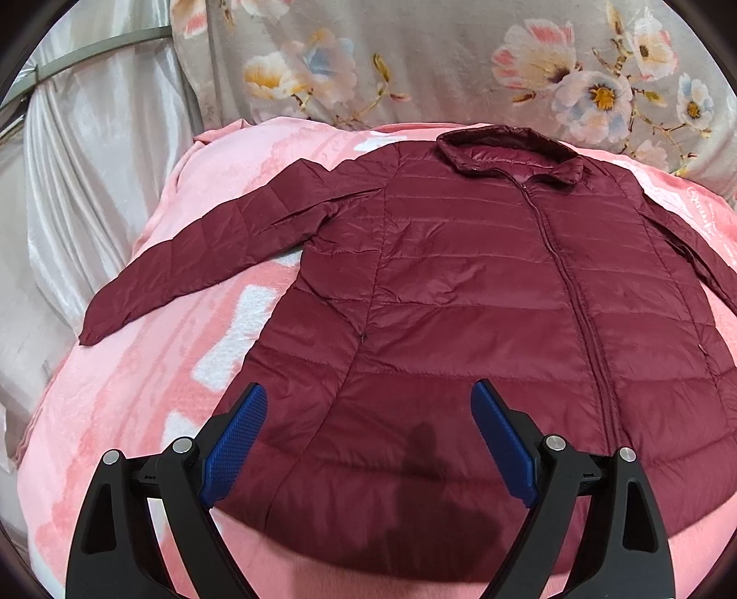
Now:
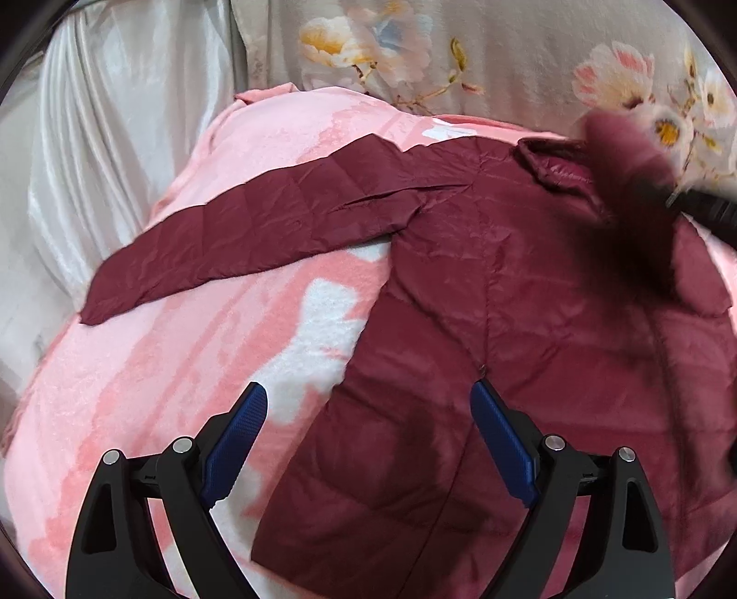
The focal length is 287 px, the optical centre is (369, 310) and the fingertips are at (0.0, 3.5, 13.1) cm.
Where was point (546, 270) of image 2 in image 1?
[441, 248]
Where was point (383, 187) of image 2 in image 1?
[303, 204]
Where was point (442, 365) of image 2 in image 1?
[324, 334]
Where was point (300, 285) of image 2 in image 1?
[236, 292]
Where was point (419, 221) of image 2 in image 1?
[327, 227]
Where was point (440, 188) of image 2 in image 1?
[353, 196]
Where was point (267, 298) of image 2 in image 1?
[214, 305]
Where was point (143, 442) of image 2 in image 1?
[126, 420]
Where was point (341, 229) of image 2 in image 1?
[267, 244]
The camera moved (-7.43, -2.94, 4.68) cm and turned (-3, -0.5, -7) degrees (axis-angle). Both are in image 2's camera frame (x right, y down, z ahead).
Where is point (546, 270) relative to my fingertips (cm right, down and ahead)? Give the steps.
In image 1: (441, 248)
Lens distortion: too large to triangulate
Depth ~ 20.8 cm
Right of the camera ~ 15.0 cm
Down from the camera ~ -3.4 cm
From the fingertips = (right, down, depth) - fingertips = (15.0, -3.4, 20.8) - (0.0, 3.5, 13.1) = (15.0, -6.9, 7.7) cm
Is that point where the fingertips would close? no
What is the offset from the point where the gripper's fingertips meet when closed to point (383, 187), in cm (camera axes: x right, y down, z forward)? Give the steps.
In image 1: (303, 204)
Lens distortion: too large to triangulate
Depth ~ 27.7 cm
Right of the camera ~ 1.4 cm
Down from the camera ~ -12.8 cm
From the fingertips = (right, down, depth) - fingertips = (1.4, -12.8, 27.7) - (0.0, 3.5, 13.1) = (1.4, -16.3, 14.6) cm
Is that point where the fingertips would close? no
